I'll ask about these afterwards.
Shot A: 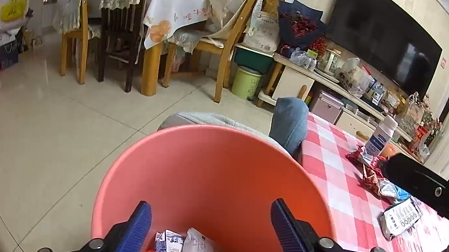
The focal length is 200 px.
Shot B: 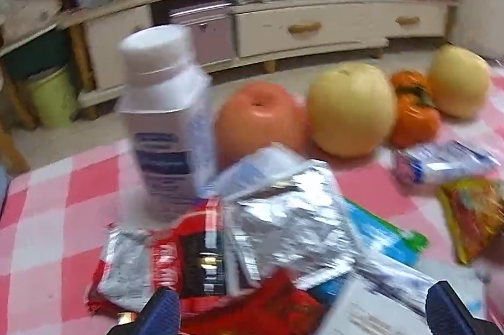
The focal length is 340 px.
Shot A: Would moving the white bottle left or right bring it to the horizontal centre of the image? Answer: left
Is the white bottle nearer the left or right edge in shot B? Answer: left
